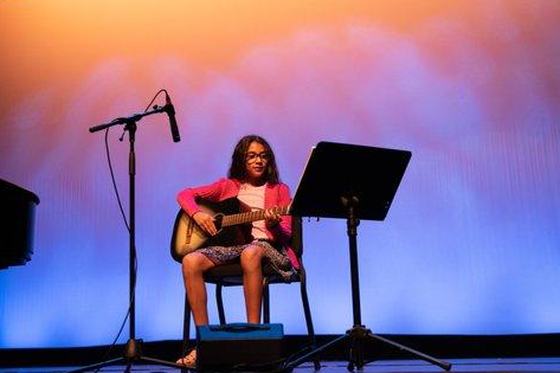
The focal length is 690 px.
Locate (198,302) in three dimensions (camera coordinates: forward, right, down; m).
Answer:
(3.14, -0.37, 0.53)

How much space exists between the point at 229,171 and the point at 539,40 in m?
1.74

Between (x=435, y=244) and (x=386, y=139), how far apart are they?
620 millimetres

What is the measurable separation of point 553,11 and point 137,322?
2843mm

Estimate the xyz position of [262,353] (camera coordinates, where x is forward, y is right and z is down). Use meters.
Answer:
(2.38, -0.06, 0.57)

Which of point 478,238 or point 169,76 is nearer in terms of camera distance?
point 478,238

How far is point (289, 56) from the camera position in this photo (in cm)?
399

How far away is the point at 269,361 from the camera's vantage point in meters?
2.37

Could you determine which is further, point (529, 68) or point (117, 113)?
point (117, 113)

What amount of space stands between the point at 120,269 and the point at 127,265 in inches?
1.8

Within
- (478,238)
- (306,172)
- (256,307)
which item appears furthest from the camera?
(478,238)

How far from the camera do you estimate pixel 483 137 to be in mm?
3617

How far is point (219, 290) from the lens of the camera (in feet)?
11.5

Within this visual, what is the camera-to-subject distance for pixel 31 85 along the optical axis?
4.50 metres

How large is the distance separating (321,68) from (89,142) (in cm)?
153

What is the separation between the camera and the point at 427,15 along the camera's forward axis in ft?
12.5

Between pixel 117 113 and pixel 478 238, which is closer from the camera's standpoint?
pixel 478 238

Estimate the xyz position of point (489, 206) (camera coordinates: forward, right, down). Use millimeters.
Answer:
(3556, 1064, 102)

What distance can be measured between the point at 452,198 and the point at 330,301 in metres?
0.85

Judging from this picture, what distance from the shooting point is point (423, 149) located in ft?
12.1

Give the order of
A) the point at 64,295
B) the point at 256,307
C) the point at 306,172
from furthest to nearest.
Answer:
the point at 64,295 → the point at 256,307 → the point at 306,172

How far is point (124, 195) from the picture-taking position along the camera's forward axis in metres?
4.12

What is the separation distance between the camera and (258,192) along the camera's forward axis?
11.3ft
